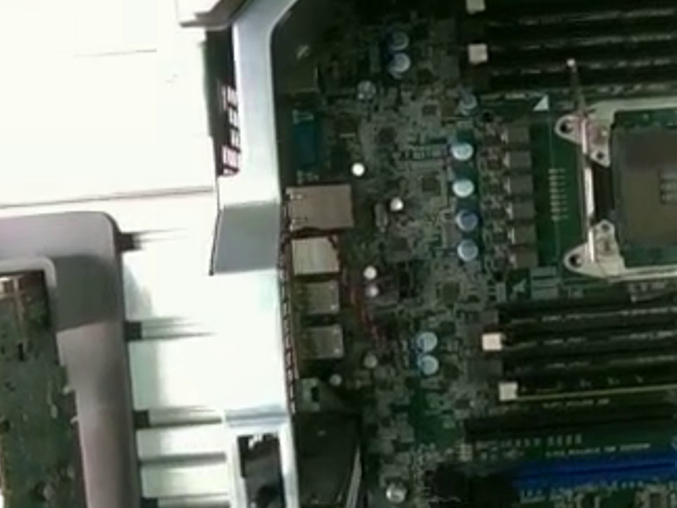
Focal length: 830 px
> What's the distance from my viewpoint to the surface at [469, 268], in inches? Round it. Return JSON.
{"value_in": 13}
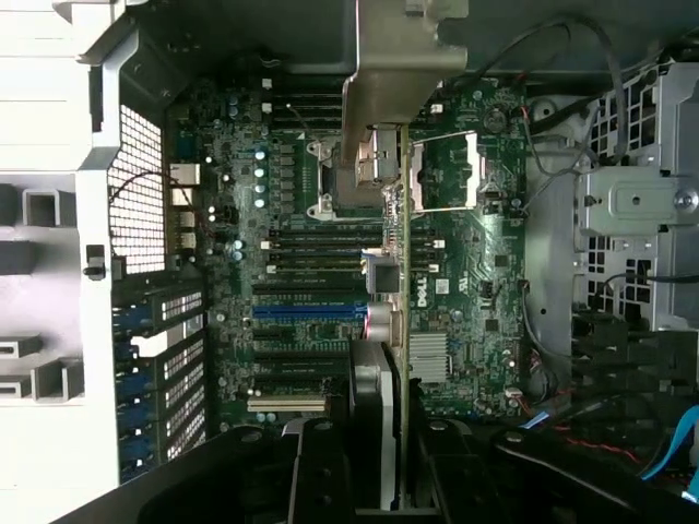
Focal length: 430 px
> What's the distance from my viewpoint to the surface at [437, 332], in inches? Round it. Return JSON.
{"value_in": 15}
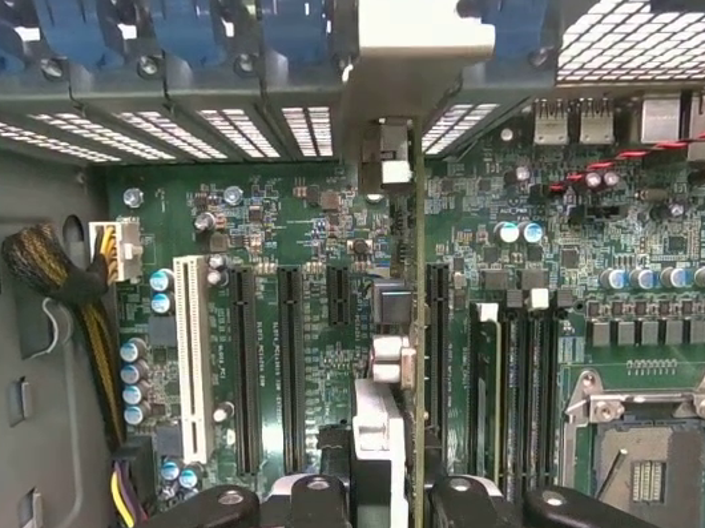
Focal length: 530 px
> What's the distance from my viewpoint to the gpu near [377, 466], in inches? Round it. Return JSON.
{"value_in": 5}
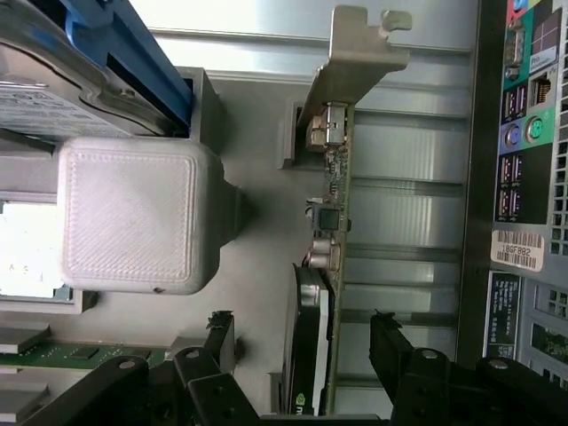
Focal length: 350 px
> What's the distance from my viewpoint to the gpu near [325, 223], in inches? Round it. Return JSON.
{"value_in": 5}
